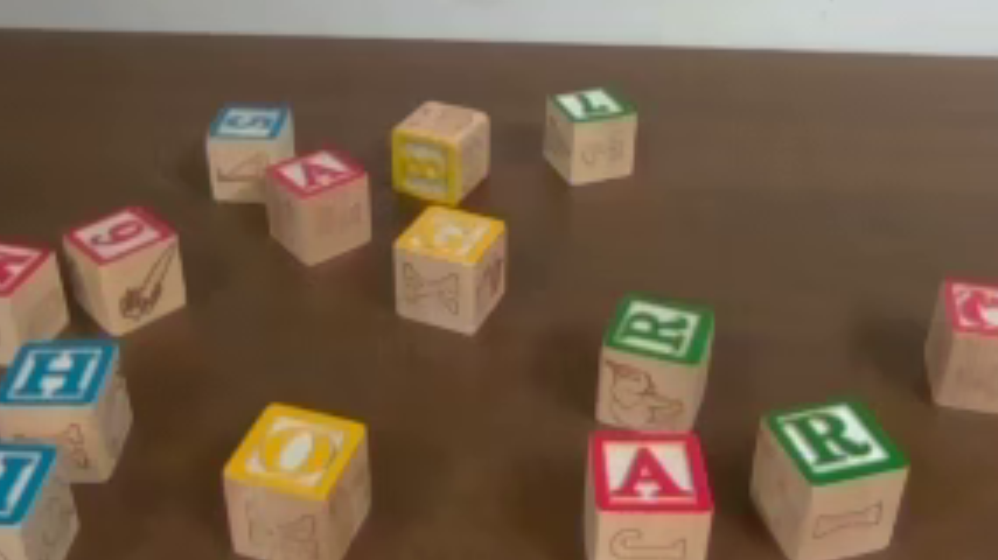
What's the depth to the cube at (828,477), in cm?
roughly 30.0 cm
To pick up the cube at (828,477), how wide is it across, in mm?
roughly 42 mm
